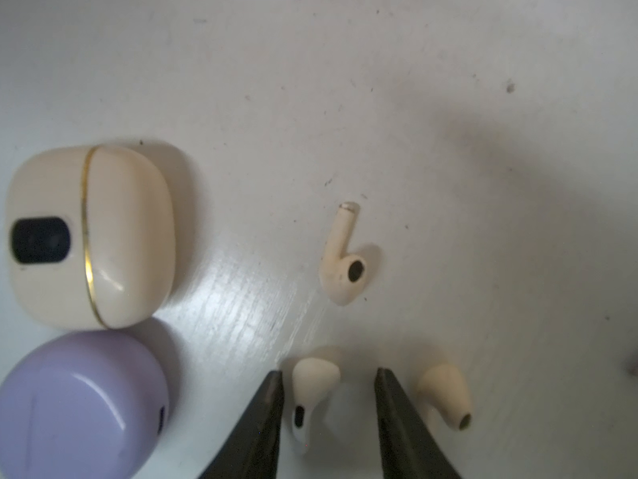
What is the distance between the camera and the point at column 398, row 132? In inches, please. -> 3.7 in, roughly.
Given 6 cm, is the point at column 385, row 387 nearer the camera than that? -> No
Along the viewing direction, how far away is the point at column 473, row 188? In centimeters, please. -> Roughly 9.4 cm from the viewpoint.
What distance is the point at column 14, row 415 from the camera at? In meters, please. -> 0.083 m from the camera.
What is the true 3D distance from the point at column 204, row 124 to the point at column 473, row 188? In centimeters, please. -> Just about 9.9 cm.
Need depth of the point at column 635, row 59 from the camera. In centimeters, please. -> Estimated at 9.1 cm.
